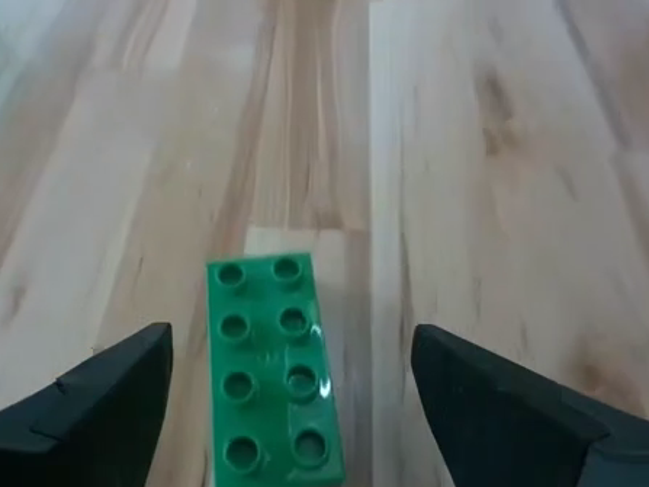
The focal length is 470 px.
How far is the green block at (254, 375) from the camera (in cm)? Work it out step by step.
Actual size ≈ 3.1 cm
Endpoints: (210, 380), (329, 369)
Apparent size = √((329 - 210)² + (380 - 369)²) = 120 px
Distance = focal length × actual size / apparent size = 470 × 3.1 / 120 = 12.1 cm
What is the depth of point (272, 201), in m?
0.174
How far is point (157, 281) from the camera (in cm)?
16.1
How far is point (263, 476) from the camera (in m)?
0.109
